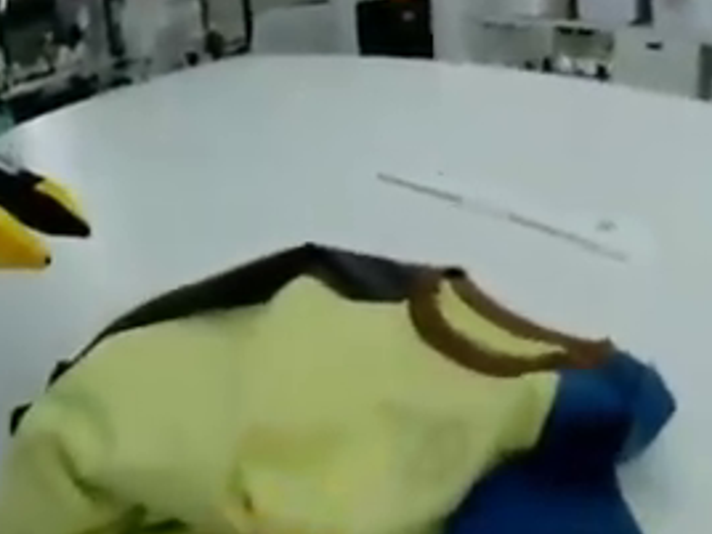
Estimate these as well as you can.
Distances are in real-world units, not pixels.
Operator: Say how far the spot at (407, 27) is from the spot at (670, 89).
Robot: around 133.6 cm
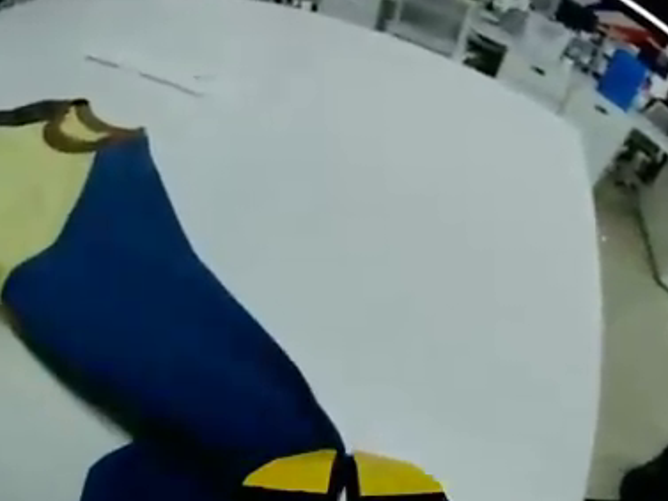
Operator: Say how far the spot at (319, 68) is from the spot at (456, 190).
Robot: around 29.0 cm
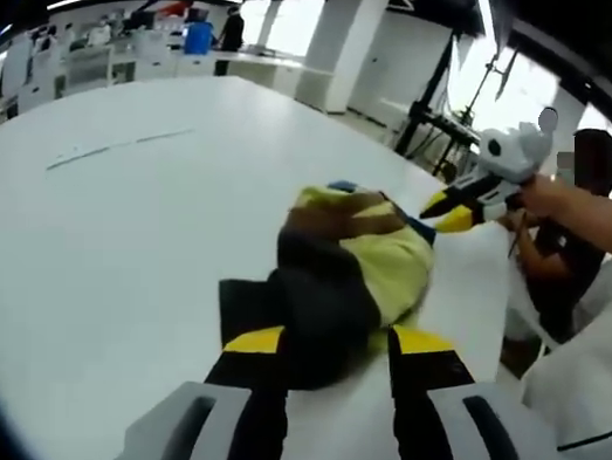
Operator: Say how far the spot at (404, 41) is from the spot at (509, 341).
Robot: around 466.9 cm
